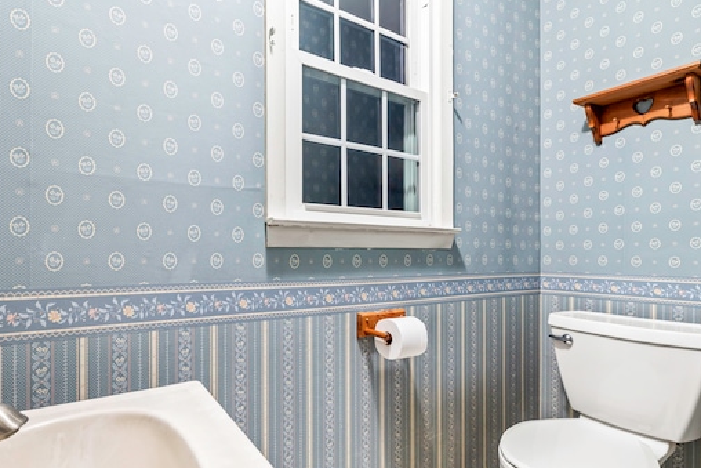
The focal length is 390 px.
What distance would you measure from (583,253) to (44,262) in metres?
1.89

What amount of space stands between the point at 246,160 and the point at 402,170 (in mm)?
642

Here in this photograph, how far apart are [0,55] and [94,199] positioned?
308 millimetres

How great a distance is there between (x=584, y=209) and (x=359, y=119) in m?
1.08

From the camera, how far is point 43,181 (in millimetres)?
772

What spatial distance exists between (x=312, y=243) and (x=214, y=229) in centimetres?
28

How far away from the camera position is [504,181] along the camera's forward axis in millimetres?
1733

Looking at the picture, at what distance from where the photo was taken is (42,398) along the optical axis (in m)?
0.74

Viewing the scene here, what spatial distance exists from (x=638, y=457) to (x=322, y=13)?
1.67 m

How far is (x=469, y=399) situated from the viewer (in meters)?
1.56

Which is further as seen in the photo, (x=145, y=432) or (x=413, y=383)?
(x=413, y=383)

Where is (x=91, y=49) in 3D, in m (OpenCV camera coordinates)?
(-0.56, -0.40, 0.83)

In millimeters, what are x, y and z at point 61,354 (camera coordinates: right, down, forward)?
(-607, 252, 771)

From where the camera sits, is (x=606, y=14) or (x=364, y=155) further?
(x=606, y=14)

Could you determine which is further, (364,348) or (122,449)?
(364,348)

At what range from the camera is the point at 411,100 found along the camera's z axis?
1483 mm

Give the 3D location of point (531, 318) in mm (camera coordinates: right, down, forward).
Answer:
(812, 385, 1827)

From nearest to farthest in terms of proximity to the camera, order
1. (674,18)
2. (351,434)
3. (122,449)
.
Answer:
(122,449)
(351,434)
(674,18)

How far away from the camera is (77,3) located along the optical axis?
2.70 ft

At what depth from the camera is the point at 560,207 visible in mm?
1830

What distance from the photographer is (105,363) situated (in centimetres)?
81

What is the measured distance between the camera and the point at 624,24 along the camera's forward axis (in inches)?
66.4

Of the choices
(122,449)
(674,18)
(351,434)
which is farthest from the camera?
(674,18)
